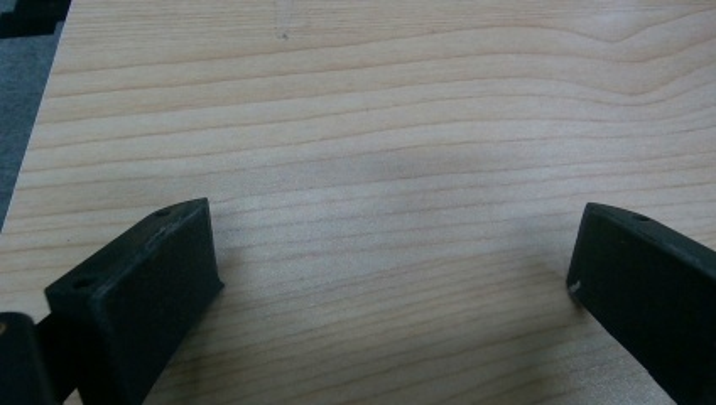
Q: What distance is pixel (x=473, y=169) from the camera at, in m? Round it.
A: 0.11 m
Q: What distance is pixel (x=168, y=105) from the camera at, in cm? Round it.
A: 12 cm
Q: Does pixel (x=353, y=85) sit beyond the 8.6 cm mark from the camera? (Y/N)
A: Y
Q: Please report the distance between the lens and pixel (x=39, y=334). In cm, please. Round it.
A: 5 cm
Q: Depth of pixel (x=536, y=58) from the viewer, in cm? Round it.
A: 13 cm
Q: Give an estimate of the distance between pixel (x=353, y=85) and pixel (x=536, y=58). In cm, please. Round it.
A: 7 cm
